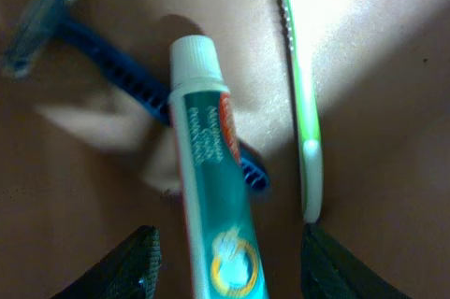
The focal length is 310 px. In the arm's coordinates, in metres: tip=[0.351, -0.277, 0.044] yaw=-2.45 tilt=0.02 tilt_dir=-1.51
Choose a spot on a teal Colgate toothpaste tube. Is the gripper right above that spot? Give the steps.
Teal Colgate toothpaste tube: at (226, 271)
Going straight down, the gripper lands at: (218, 239)
Error right in the picture ≈ 0.003 m
Error up in the picture ≈ -0.001 m
Picture right, in the arm's axes = (cos(yaw), sin(yaw)) = (cos(-2.45), sin(-2.45)) = (-0.770, -0.638)
Picture up, in the arm's axes = (-sin(yaw), cos(yaw)) = (0.638, -0.770)
Move = error right × picture right + error up × picture up = 0.003 × (-0.770, -0.638) + (-0.001) × (0.638, -0.770) = (-0.003, -0.001) m
Target = tip + move = (0.351, -0.277) + (-0.003, -0.001) = (0.348, -0.278) m
Length of the move = √((-0.003)² + (-0.001)²) = 0.003 m
Lined up (within 0.02 m)? 0.003 < 0.02, so yes
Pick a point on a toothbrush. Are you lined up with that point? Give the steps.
Toothbrush: at (310, 150)
Going straight down, the gripper lands at: (218, 239)
Error right in the picture ≈ 0.039 m
Error up in the picture ≈ 0.009 m
Picture right, in the arm's axes = (cos(yaw), sin(yaw)) = (cos(-2.45), sin(-2.45)) = (-0.770, -0.638)
Picture up, in the arm's axes = (-sin(yaw), cos(yaw)) = (0.638, -0.770)
Move = error right × picture right + error up × picture up = 0.039 × (-0.770, -0.638) + 0.009 × (0.638, -0.770) = (-0.024, -0.032) m
Target = tip + move = (0.351, -0.277) + (-0.024, -0.032) = (0.327, -0.309) m
Length of the move = √((-0.024)² + (-0.032)²) = 0.040 m
Lined up (within 0.02 m)? 0.040 ≥ 0.02, so no
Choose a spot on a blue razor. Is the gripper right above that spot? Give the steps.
Blue razor: at (46, 21)
Going straight down, the gripper lands at: (218, 239)
Error right in the picture ≈ -0.058 m
Error up in the picture ≈ 0.061 m
Picture right, in the arm's axes = (cos(yaw), sin(yaw)) = (cos(-2.45), sin(-2.45)) = (-0.770, -0.638)
Picture up, in the arm's axes = (-sin(yaw), cos(yaw)) = (0.638, -0.770)
Move = error right × picture right + error up × picture up = -0.058 × (-0.770, -0.638) + 0.061 × (0.638, -0.770) = (0.084, -0.010) m
Target = tip + move = (0.351, -0.277) + (0.084, -0.010) = (0.435, -0.287) m
Length of the move = √(0.084² + (-0.010)²) = 0.085 m
Lined up (within 0.02 m)? 0.085 ≥ 0.02, so no
